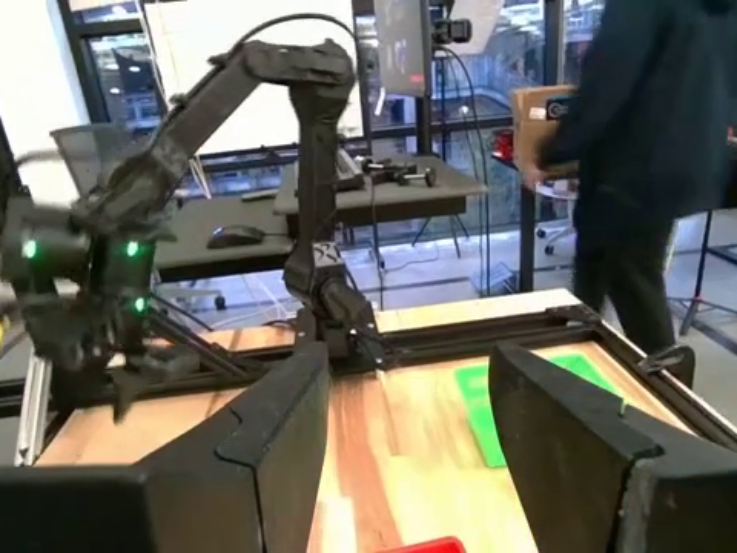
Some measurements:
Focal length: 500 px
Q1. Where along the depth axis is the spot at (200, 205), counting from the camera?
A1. 4.9 feet.

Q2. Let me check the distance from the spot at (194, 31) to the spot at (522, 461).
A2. It comes to 11.0 feet.

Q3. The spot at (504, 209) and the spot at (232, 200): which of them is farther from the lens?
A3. The spot at (504, 209), by depth.

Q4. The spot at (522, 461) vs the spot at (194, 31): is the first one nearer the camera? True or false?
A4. True

